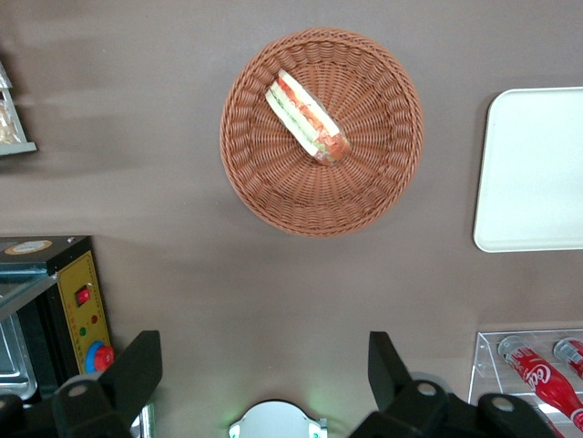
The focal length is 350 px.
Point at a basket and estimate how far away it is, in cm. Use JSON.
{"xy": [306, 198], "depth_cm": 57.8}
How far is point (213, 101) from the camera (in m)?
0.547
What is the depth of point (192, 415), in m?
0.728
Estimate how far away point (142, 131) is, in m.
0.560
